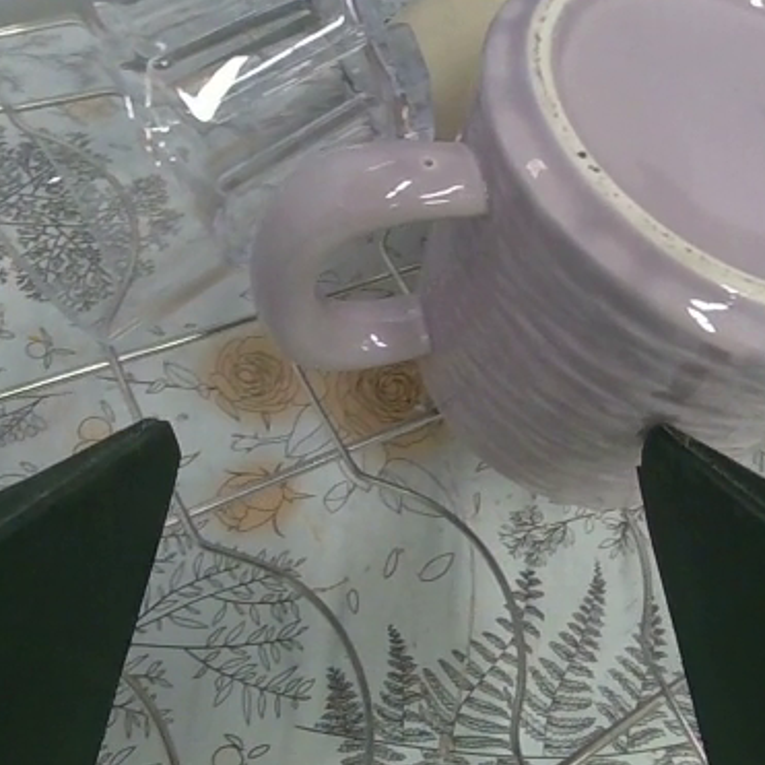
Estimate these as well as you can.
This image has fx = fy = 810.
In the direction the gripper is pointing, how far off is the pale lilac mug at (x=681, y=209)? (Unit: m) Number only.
0.017
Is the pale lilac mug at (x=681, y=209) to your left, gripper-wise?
Nope
